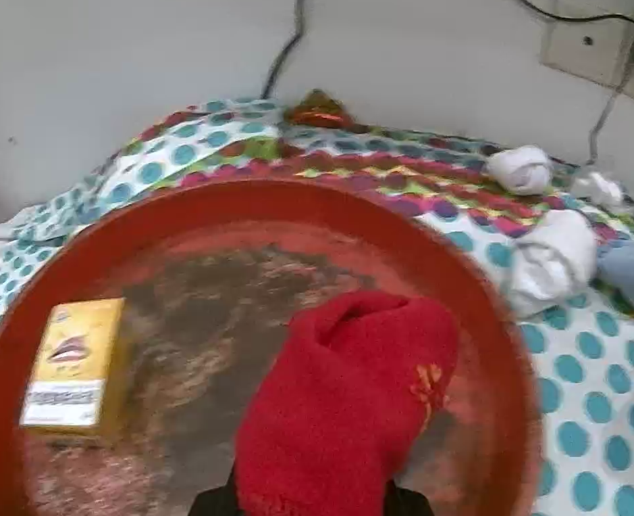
Query: Estimate how far from the lens point (169, 159) is. In centimeters, please.
Result: Point (169, 159) sits about 36.9 centimeters away.
Query: whether point (597, 329) is farther from the viewer than point (260, 146)
(yes/no)
Result: no
Query: What's the 3D distance point (217, 500) to point (597, 329) (centimeters)?
Result: My estimate is 29.0 centimeters.
Query: Judging by depth only, is point (390, 81) nearer to the viewer than point (217, 500)? (yes/no)
Result: no
